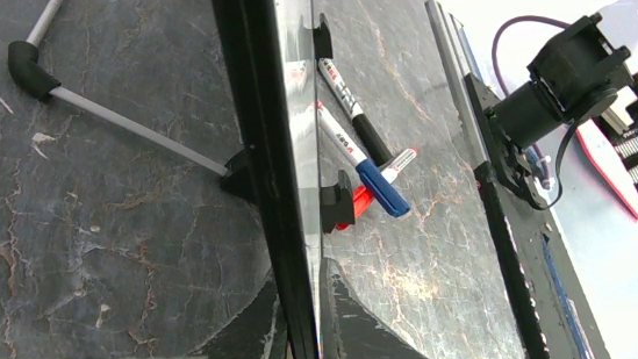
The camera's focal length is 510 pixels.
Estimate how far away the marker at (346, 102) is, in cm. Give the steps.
True span ≈ 9.0 cm
Edge pixels: (320, 61), (386, 163)
Span in pixels = √((386 - 320)² + (163 - 61)²) = 121 px
Depth = focal length · true span / span in pixels = 510 · 9.0 / 121 = 37.9 cm
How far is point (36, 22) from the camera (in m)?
0.22
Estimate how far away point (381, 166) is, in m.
0.35
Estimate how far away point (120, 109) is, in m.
0.23
